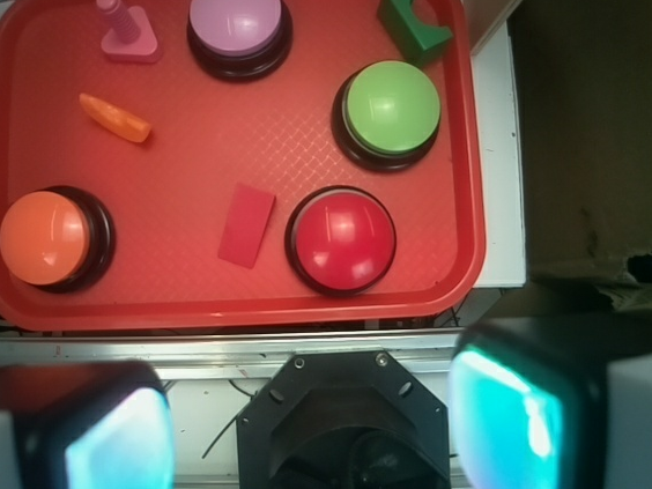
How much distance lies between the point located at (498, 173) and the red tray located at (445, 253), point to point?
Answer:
86 mm
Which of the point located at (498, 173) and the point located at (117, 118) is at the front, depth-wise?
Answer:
the point located at (117, 118)
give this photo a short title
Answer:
domed buttons and toys on a tray
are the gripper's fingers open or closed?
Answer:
open
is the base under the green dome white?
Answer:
no, it's black
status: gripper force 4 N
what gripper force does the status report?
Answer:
the gripper force is 4 N.
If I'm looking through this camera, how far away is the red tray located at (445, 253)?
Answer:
315 mm
